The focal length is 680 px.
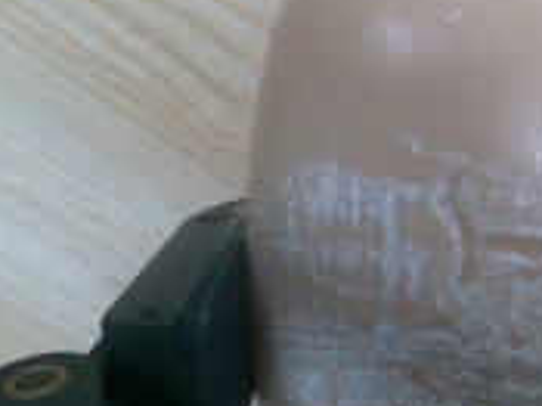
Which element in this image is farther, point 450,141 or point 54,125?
point 54,125

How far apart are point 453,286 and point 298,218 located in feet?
0.059

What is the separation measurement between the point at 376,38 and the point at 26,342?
161 millimetres

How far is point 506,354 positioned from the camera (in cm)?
6.7

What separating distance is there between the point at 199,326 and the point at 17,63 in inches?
5.11

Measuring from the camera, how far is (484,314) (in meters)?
0.066

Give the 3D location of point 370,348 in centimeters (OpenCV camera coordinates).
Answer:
(1.1, 1.6, 7.1)

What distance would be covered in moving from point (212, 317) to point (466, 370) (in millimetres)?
27

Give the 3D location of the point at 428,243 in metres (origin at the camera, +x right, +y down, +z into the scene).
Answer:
(0.016, 0.004, 0.066)

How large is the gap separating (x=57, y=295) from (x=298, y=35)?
0.141 metres

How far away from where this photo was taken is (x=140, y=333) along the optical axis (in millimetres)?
69

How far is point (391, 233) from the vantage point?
0.067 meters

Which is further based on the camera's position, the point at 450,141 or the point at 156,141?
the point at 156,141

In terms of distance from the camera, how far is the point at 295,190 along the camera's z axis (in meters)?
0.072

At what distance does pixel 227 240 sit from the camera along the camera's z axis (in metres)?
0.085

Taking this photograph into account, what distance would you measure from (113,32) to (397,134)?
0.123 metres

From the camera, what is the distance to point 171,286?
0.075 m

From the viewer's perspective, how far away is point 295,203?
73 millimetres

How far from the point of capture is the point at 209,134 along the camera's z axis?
6.88 inches

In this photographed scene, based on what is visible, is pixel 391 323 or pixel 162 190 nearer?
pixel 391 323

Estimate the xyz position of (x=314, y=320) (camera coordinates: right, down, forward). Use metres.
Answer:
(0.005, 0.013, 0.074)
